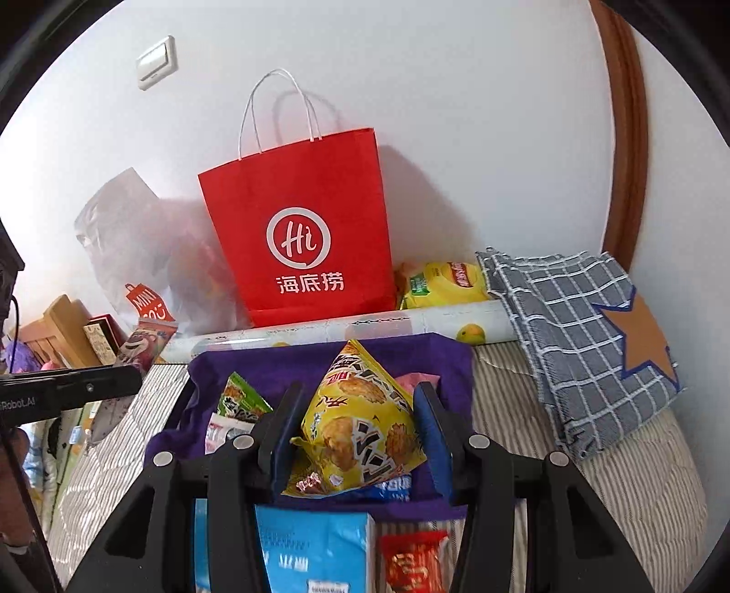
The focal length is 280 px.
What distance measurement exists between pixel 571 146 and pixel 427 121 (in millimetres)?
260

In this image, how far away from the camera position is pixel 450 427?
0.277ft

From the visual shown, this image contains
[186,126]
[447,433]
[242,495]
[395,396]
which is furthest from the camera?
[186,126]

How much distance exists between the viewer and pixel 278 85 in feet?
0.952

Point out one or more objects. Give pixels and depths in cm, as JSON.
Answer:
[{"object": "blue packet", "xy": [392, 490], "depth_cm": 20.6}, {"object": "yellow chips bag", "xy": [438, 282], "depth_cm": 40.8}, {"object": "checked cloth", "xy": [580, 337], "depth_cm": 27.9}, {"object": "red bag", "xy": [300, 246], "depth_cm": 34.1}, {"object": "blue box", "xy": [314, 548], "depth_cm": 13.8}, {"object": "yellow snack bag", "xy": [360, 419], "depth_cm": 9.1}]

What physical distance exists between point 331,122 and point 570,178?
16.00 inches

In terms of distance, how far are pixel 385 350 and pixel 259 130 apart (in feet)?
1.210

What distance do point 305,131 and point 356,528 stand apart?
0.461 m

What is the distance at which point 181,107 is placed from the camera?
0.956 feet

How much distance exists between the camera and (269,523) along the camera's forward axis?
15.4 cm

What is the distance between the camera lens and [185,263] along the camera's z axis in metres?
0.359

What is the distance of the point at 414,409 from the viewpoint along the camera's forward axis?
0.366ft

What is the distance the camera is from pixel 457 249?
1.474ft

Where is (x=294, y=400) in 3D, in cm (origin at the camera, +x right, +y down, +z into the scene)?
(-2.5, 3.2, 10.1)

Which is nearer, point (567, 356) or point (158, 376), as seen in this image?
point (567, 356)

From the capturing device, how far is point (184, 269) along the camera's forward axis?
35.8 cm

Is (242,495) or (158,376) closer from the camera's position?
(242,495)

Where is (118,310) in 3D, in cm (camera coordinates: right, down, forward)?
(-46.0, -1.2, 38.9)
